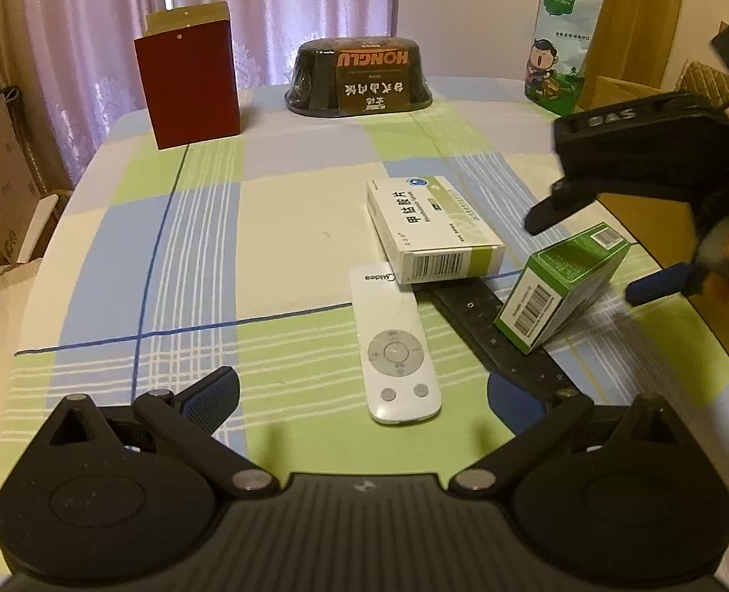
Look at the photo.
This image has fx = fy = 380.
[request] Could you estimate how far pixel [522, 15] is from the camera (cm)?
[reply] I'd estimate 58.1 centimetres.
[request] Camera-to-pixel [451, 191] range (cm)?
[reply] Roughly 29.6 centimetres.
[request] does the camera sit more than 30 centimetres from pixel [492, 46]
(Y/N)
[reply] Y
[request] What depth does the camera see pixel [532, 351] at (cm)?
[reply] 21.7 centimetres.
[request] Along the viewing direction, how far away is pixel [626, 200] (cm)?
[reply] 31.7 centimetres, roughly.
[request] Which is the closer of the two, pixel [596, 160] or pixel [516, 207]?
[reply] Pixel [596, 160] is in front.
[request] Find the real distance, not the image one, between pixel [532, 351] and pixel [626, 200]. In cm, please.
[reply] Roughly 23.4 centimetres.
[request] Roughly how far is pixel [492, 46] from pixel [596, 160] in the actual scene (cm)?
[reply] Roughly 80.4 centimetres.
